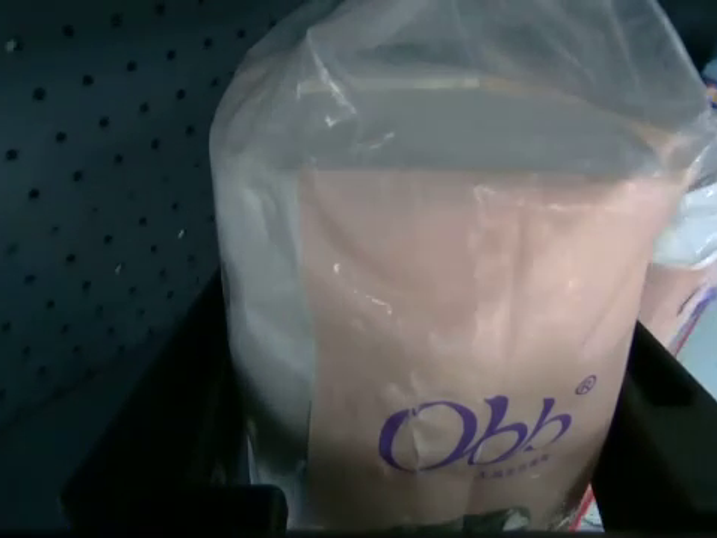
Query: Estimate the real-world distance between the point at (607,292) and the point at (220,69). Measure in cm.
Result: 31.6 centimetres.
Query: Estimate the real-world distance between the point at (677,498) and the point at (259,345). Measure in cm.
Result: 6.8 centimetres.
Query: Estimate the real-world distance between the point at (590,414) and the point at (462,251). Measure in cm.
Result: 4.1 centimetres.
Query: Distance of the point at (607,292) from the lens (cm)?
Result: 7.6 centimetres.
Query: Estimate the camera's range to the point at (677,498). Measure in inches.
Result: 2.8 inches.
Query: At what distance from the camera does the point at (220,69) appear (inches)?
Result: 13.0 inches.
